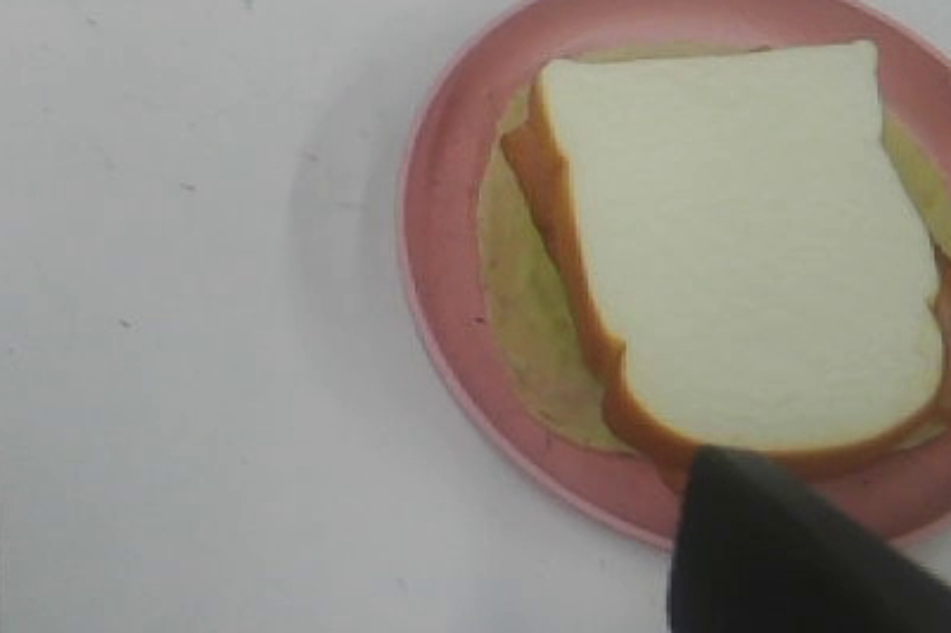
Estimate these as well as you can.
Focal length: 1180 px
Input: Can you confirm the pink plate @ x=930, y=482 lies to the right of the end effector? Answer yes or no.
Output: yes
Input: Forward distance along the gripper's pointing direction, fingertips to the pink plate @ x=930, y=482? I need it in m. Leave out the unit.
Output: 0.189
